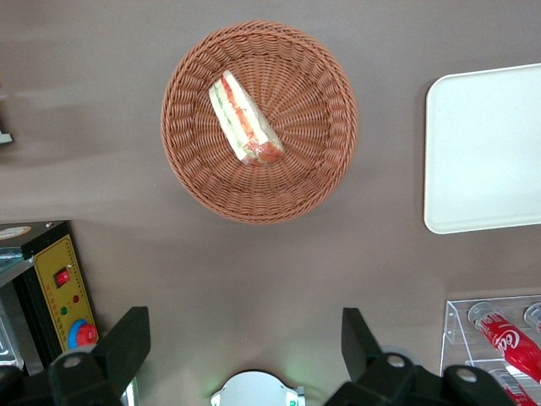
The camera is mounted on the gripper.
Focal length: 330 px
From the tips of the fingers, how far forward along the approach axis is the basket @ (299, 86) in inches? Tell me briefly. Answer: 14.8 inches more.
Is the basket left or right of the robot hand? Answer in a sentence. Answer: For the basket, it's right.
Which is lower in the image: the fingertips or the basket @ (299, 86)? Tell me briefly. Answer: In the image, the fingertips appear lower than the basket @ (299, 86).
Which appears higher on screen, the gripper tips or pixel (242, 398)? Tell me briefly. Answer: The gripper tips are higher in the photo.
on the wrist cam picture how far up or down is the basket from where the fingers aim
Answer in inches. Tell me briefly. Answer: 7.0 inches up relative to the gripper axis.
